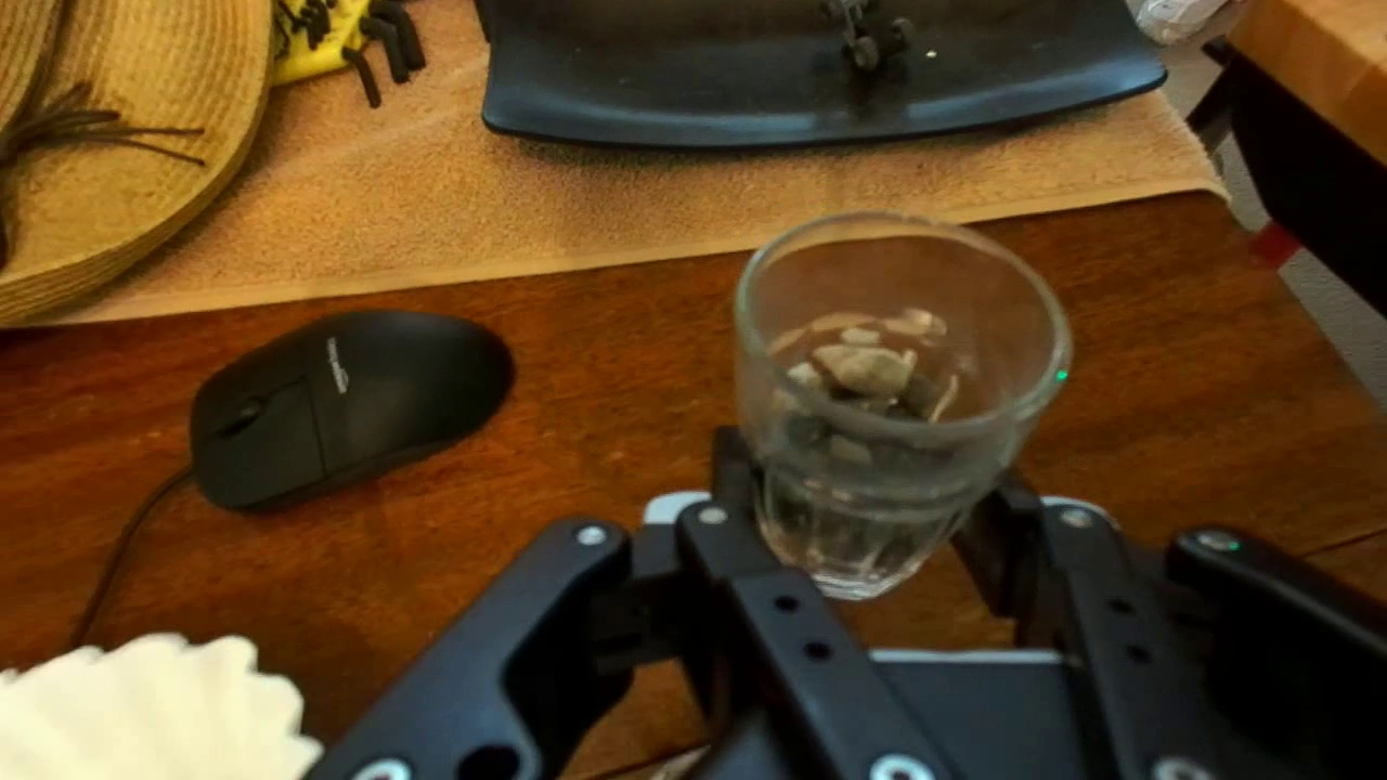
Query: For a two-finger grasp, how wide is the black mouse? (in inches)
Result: 2.2 in
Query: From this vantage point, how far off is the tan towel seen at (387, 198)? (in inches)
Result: 12.8 in
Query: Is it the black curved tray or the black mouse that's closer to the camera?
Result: The black mouse
